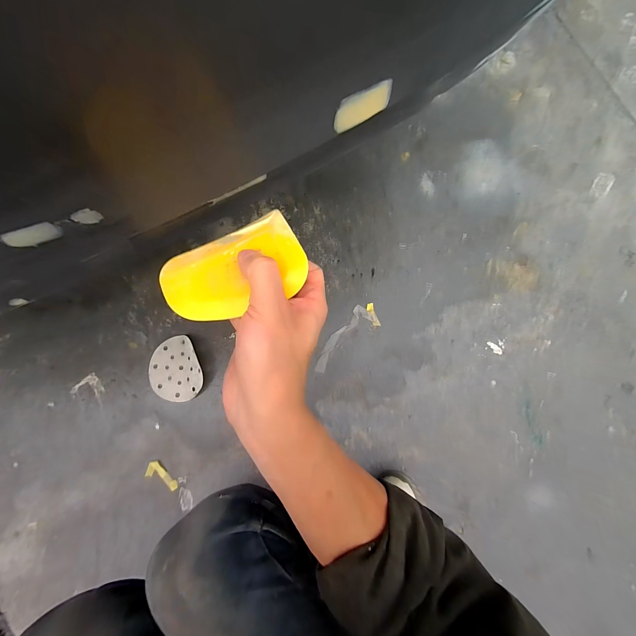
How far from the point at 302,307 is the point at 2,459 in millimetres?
862

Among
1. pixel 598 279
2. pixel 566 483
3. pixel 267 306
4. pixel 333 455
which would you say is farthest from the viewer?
pixel 598 279

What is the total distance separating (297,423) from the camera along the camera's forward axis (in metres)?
0.17

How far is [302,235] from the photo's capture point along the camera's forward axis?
0.64 meters

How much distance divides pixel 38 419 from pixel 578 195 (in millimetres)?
1341

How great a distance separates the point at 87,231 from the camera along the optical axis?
163 mm

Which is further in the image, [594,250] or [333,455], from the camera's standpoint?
[594,250]

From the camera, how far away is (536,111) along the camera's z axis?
0.66 meters

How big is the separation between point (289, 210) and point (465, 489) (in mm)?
718

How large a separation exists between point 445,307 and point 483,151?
40.2 cm

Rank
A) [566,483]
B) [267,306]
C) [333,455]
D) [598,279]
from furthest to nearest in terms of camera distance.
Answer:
[598,279], [566,483], [333,455], [267,306]

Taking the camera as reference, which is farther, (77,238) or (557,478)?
(557,478)

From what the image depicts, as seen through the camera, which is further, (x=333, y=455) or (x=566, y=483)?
(x=566, y=483)

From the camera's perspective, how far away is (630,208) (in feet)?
1.99

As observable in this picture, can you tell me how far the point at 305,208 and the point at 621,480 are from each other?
2.814ft

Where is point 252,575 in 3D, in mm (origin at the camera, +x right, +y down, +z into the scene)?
(-60, 235, 244)

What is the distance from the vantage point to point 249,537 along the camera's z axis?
0.26 meters

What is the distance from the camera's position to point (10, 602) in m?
0.53

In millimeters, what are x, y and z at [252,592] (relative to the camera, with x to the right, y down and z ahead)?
(-59, 246, 239)

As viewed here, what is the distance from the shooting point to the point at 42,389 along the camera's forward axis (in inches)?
24.41

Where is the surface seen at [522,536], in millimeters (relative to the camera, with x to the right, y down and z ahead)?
(395, 422, 515)

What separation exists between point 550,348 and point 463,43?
60.1cm

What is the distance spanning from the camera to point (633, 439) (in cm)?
52.9
